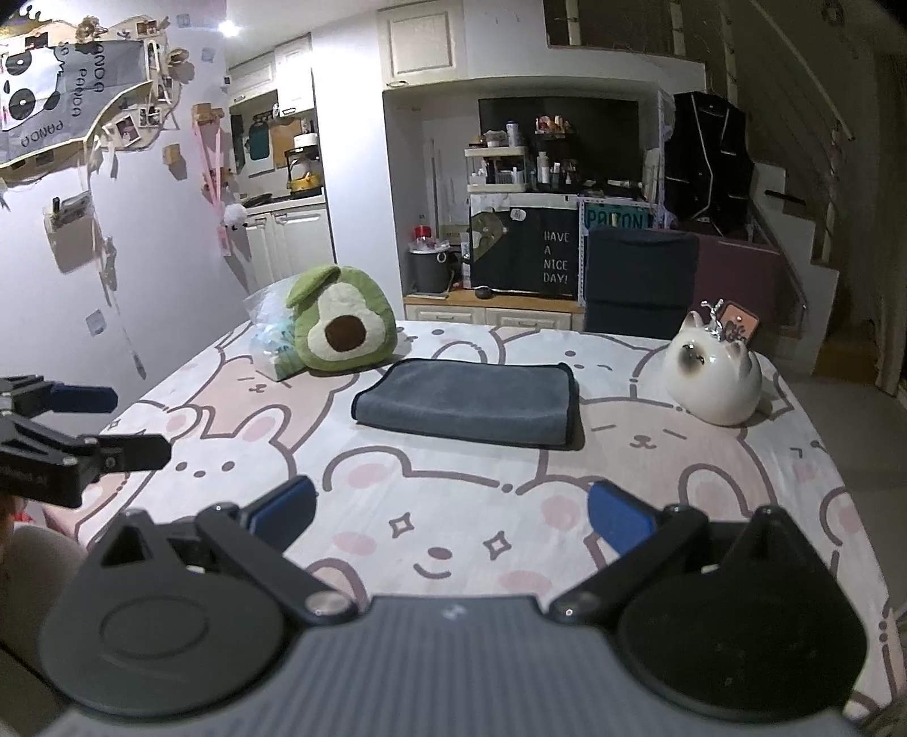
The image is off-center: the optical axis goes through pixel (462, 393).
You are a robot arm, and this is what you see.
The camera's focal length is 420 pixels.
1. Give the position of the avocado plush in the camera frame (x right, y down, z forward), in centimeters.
(-18.1, -10.1, 68.7)
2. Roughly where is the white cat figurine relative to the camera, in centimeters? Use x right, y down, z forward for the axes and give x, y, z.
(35.4, -1.3, 49.6)
